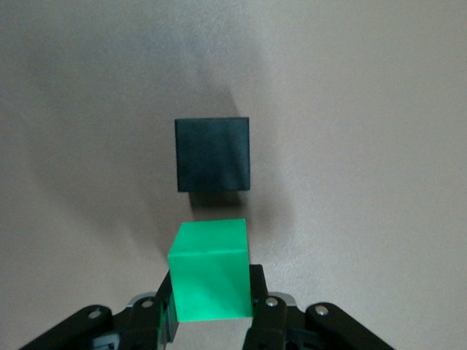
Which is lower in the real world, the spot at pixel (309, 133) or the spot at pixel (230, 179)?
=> The spot at pixel (309, 133)
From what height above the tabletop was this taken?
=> 16.6 cm
